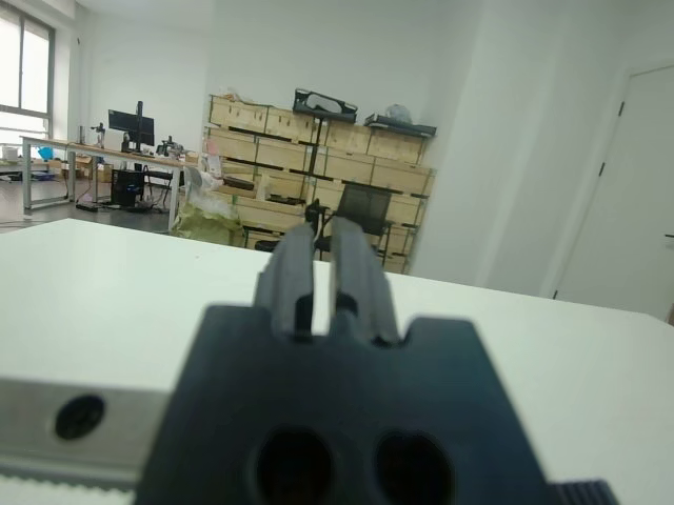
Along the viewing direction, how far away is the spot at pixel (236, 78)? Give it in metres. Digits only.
2.798
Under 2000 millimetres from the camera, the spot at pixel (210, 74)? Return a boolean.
false
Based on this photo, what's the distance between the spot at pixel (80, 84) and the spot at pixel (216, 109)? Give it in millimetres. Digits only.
2932
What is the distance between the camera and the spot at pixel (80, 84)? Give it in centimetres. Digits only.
414.8
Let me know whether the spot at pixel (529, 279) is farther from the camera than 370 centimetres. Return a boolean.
false
